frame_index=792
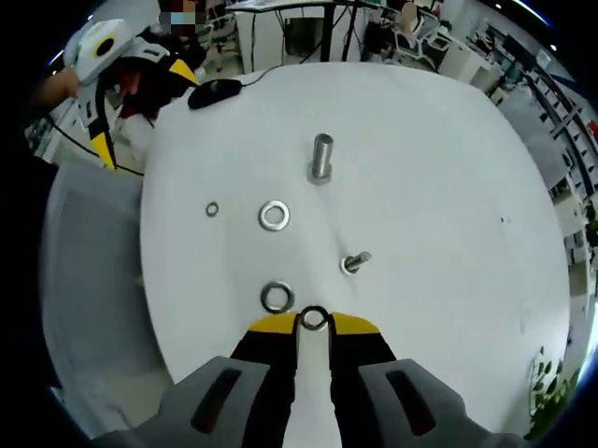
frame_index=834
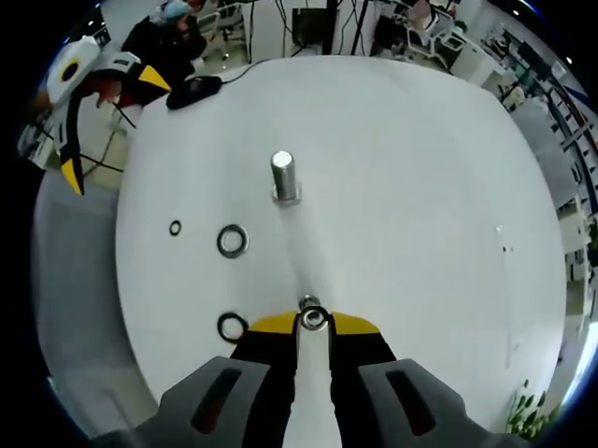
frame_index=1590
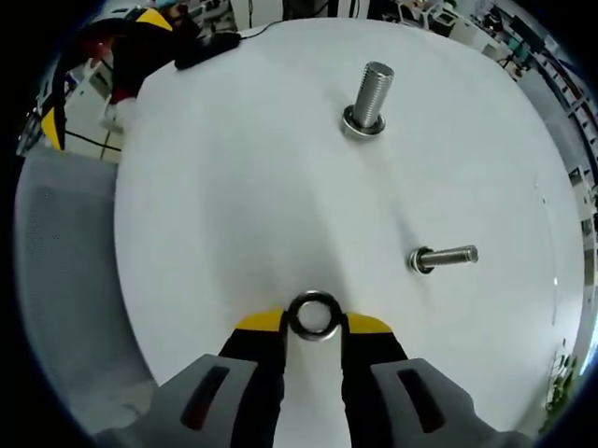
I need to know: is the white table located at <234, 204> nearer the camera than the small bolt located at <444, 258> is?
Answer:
no
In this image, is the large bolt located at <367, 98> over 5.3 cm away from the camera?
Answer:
yes
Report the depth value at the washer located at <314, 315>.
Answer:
11.8 cm
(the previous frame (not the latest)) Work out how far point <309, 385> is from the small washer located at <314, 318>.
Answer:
10.3 cm
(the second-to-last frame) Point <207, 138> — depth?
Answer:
22.8 cm
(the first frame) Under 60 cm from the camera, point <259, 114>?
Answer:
yes
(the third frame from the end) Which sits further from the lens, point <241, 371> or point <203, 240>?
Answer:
point <203, 240>
